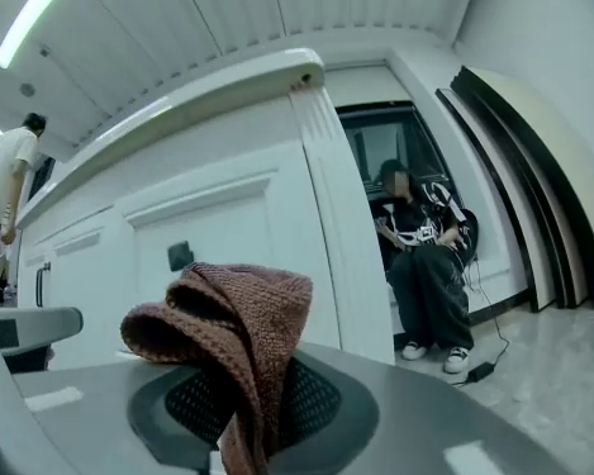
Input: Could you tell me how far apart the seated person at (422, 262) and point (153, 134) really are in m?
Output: 0.944 meters
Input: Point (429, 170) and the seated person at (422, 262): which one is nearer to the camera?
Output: the seated person at (422, 262)
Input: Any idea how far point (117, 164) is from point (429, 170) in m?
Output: 1.993 meters
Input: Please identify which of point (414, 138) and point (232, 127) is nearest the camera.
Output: point (232, 127)
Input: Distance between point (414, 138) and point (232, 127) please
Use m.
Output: 1.950 meters
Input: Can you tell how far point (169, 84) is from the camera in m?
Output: 1.625 meters
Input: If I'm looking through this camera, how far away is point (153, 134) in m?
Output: 0.229 meters
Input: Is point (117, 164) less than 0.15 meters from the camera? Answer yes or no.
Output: no
